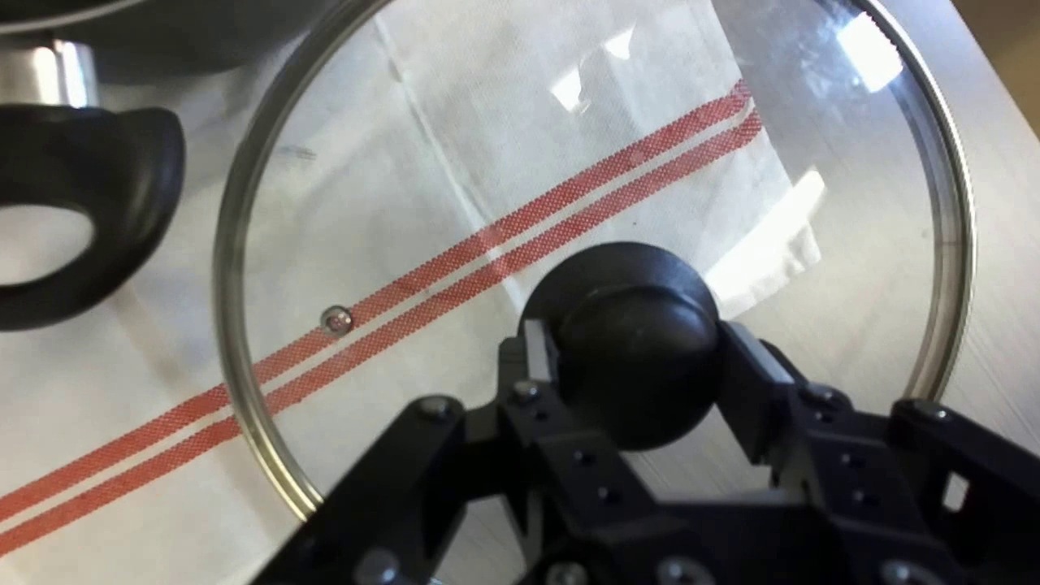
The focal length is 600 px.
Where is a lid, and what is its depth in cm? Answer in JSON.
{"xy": [485, 136], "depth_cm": 26.0}
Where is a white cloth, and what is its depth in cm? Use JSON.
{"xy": [478, 96], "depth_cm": 25.8}
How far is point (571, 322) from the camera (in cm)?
15.4
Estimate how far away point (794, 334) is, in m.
0.28
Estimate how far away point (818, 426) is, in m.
0.11
